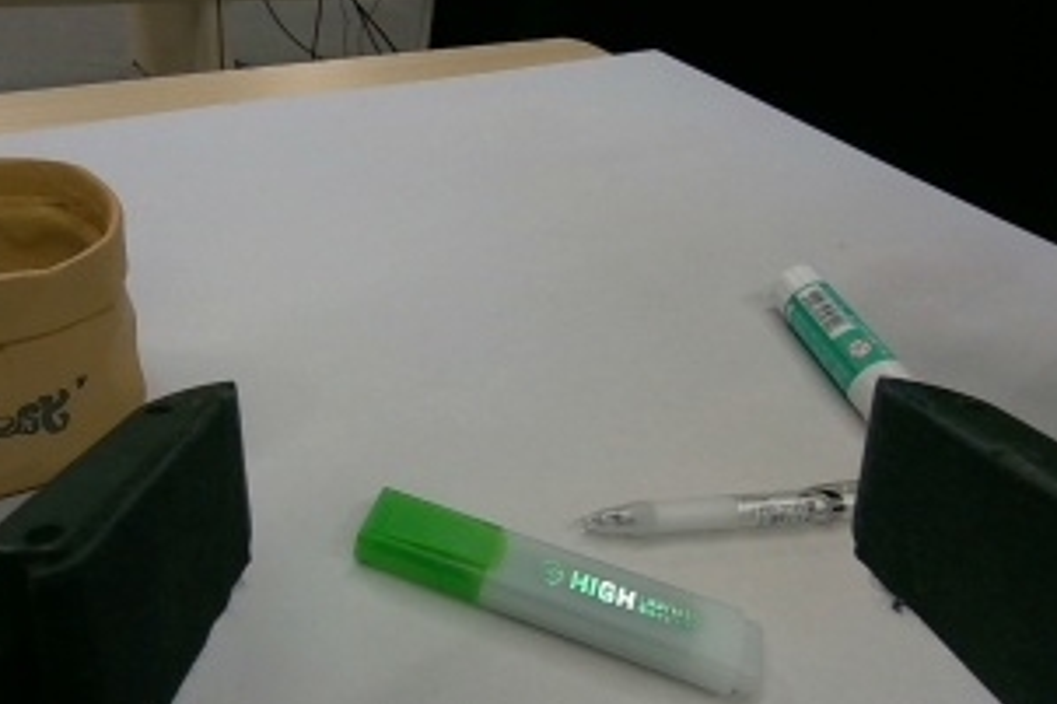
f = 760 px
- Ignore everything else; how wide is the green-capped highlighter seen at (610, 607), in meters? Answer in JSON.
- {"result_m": 0.022}
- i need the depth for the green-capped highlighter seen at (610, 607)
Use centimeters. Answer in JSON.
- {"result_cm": 21.5}
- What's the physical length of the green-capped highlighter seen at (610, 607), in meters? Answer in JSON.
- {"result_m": 0.120}
